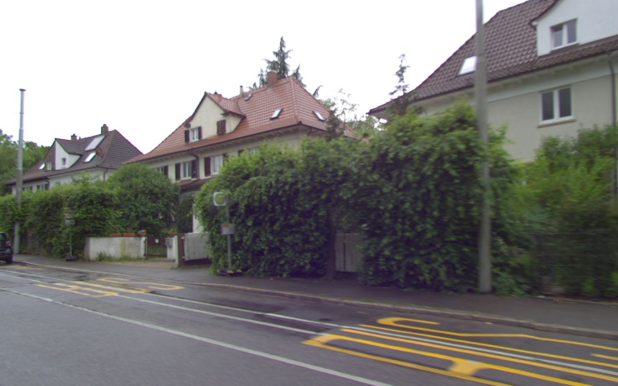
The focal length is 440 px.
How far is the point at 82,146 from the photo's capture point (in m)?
49.8

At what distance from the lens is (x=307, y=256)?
11910 millimetres

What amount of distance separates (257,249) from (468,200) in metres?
6.36

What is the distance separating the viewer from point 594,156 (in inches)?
523

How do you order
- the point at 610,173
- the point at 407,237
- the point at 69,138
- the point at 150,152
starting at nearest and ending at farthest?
the point at 407,237 → the point at 610,173 → the point at 150,152 → the point at 69,138

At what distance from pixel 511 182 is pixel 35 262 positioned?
69.8ft

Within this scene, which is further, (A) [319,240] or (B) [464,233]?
(A) [319,240]

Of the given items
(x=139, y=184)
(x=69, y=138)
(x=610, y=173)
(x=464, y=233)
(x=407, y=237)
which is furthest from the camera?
(x=69, y=138)

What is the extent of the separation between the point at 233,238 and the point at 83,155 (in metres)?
40.1

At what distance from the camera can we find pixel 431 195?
953 cm

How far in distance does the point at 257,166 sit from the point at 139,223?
1590cm

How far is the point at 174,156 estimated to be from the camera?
3308cm

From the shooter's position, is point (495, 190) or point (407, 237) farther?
point (407, 237)

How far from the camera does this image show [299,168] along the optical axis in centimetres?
1193

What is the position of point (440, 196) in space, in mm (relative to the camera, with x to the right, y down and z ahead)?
(2691, 73, 9176)

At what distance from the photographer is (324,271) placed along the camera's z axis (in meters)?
12.2

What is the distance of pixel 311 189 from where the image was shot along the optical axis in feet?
37.2

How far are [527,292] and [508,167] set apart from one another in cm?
284

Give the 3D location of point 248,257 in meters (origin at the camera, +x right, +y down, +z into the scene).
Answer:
(-1.80, 1.89, 13.19)

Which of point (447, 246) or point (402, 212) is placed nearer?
point (447, 246)

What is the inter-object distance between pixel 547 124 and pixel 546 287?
10310 mm

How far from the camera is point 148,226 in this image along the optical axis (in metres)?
27.5

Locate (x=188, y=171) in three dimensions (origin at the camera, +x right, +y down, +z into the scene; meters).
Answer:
(-9.06, -1.56, 33.23)
